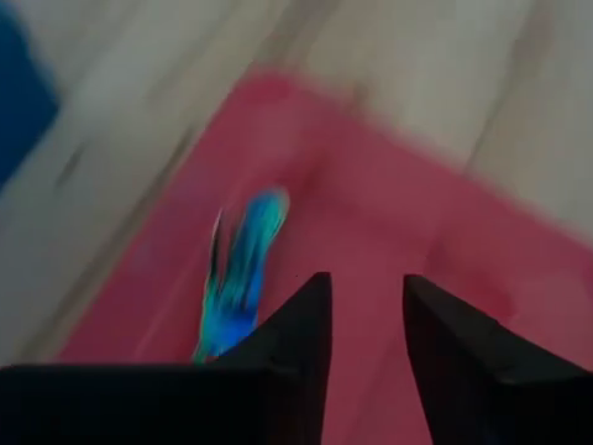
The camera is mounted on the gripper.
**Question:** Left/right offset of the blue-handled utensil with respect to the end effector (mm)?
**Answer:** Left by 60 mm

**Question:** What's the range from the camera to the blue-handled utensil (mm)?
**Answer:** 199 mm

